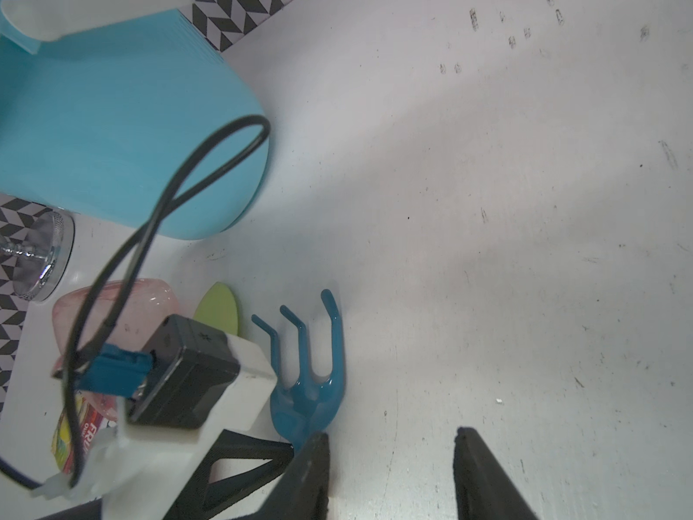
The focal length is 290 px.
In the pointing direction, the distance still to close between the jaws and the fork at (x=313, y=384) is 3.7 in.
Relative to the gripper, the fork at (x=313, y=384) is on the left.
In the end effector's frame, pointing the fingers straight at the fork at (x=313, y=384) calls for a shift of 1.7 in to the left and 3.1 in down.
